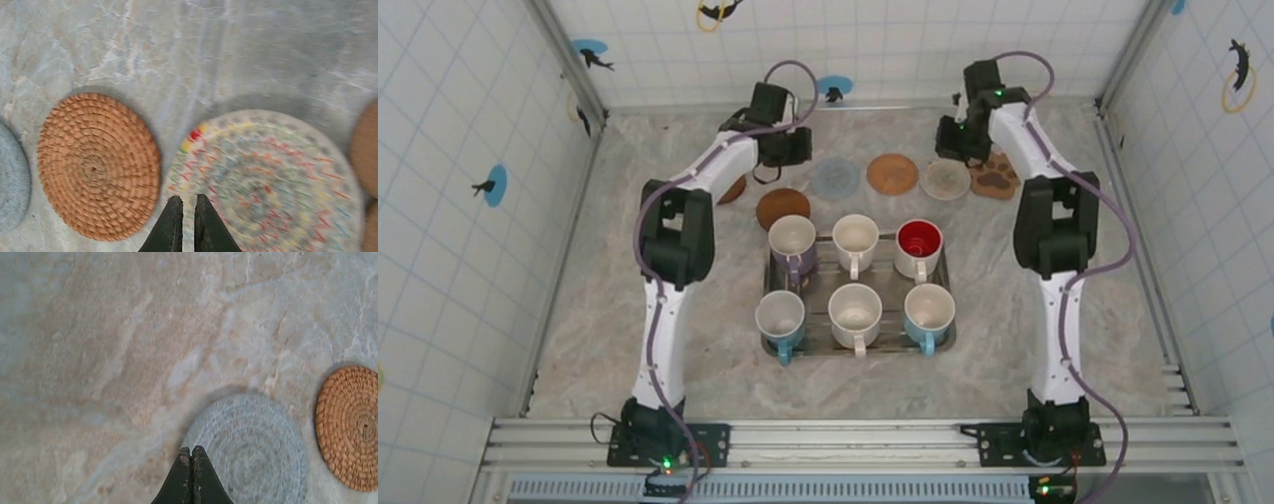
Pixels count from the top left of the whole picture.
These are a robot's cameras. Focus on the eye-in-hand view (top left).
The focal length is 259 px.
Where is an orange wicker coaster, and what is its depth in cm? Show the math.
Location: (99, 167)
Endpoints: (99, 93), (99, 240)
Apparent size = 240 - 93 = 147 px
Real size: about 10.6 cm
Depth = focal length * real size / apparent size = 259 * 10.6 / 147 = 18.7 cm
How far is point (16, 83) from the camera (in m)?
0.211
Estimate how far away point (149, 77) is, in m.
0.166
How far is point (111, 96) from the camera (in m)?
0.178
